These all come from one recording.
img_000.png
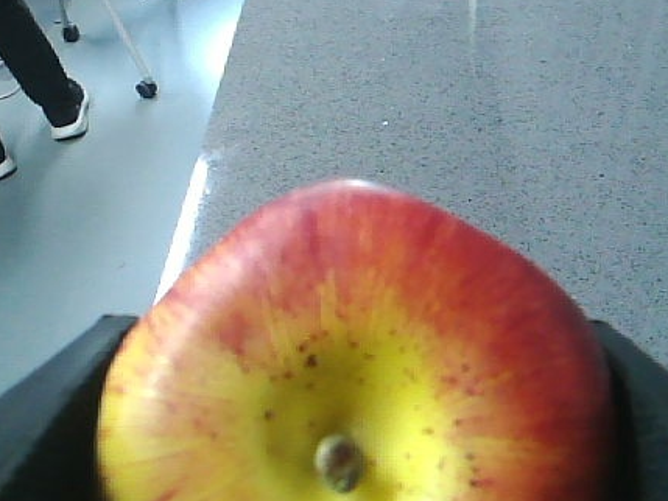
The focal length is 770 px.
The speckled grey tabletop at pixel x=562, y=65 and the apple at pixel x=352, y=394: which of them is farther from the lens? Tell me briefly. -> I think the speckled grey tabletop.
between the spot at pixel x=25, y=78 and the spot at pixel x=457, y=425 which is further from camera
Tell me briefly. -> The spot at pixel x=25, y=78 is more distant.
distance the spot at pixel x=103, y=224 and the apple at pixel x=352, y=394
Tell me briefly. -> That's roughly 2009 millimetres.
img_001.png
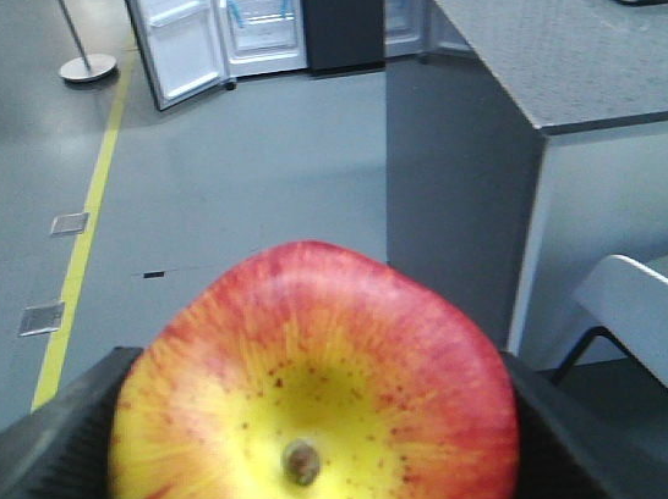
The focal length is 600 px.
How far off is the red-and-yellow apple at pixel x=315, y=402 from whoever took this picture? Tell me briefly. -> The red-and-yellow apple at pixel x=315, y=402 sits about 94 millimetres away.
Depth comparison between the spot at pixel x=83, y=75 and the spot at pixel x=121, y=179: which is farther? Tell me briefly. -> Looks like the spot at pixel x=83, y=75.
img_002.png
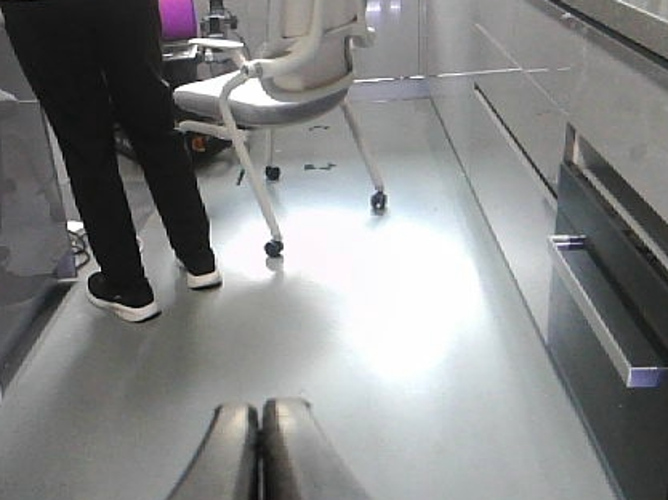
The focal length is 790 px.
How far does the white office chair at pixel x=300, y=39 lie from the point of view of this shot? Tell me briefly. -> Approximately 2224 millimetres.
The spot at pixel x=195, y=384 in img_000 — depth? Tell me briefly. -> It's about 94 millimetres away.
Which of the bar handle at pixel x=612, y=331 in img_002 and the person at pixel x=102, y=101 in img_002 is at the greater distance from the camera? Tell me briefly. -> I'd go with the person.
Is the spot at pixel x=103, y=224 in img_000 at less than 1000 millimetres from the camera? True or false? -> false
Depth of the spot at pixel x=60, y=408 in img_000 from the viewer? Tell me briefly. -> Depth: 92 millimetres.
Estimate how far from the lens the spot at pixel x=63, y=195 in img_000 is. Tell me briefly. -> I'd say 2112 millimetres.
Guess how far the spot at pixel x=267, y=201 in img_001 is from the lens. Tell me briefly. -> Approximately 2135 millimetres.
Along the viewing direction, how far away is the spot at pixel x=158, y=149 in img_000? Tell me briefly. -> I'd say 2223 millimetres.
